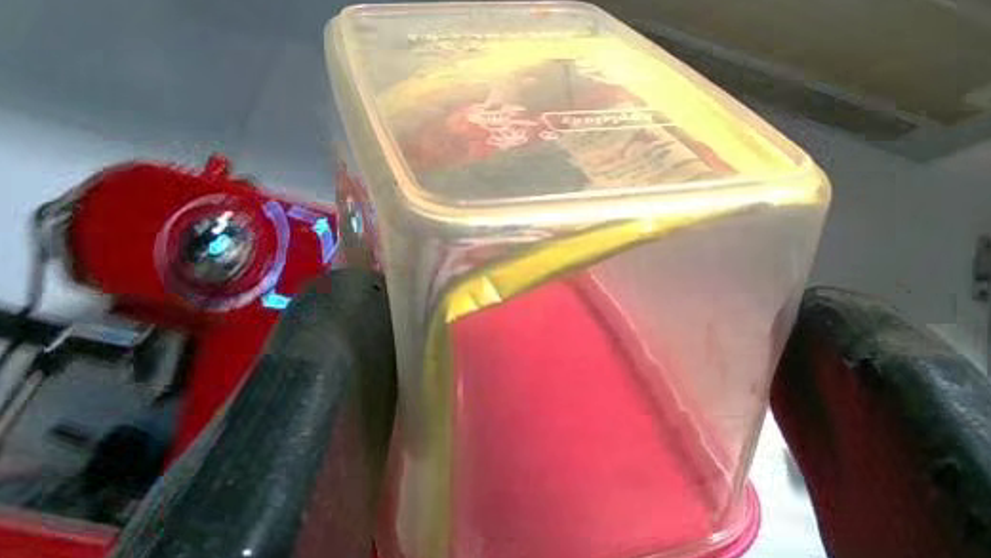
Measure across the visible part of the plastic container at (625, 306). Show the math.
Actual span ~ 4.6 cm
Endpoints: (394, 322), (799, 294)
Span in the image = sqrt((799 - 394)**2 + (322 - 294)**2) = 406 px
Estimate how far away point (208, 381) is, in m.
0.497
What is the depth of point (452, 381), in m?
0.083
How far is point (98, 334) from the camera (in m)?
0.508
